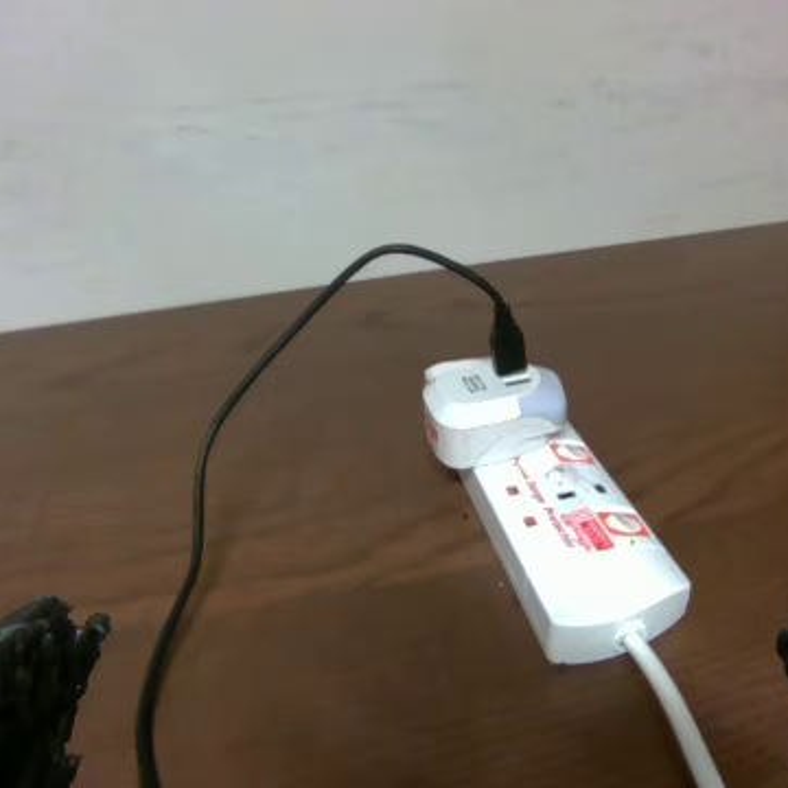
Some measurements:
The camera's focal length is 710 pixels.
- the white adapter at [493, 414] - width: 70 millimeters
